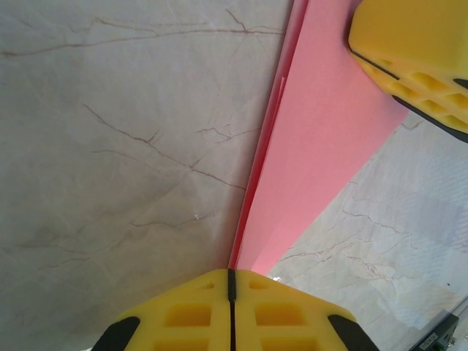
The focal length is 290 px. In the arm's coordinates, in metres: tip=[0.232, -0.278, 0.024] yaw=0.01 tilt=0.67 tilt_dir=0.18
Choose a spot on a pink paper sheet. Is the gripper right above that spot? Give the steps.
Pink paper sheet: pixel (335, 117)
Where the gripper would land: (217, 272)
Error right in the picture ≈ 0.054 m
Error up in the picture ≈ 0.047 m
Picture right, in the arm's axes = (cos(yaw), sin(yaw)) = (cos(0.01), sin(0.01)) = (1.000, 0.010)
Picture up, in the arm's axes = (-sin(yaw), cos(yaw)) = (-0.010, 1.000)
Move = error right * picture right + error up * picture up = 0.054 * (1.000, 0.010) + 0.047 * (-0.010, 1.000) = (0.054, 0.048) m
Target = tip + move = (0.232, -0.278) + (0.054, 0.048) = (0.286, -0.230) m
Distance to move = sqrt(0.054^2 + 0.048^2) = 0.072 m
Lined up (within 0.02 m)? 0.072 >= 0.02, so no
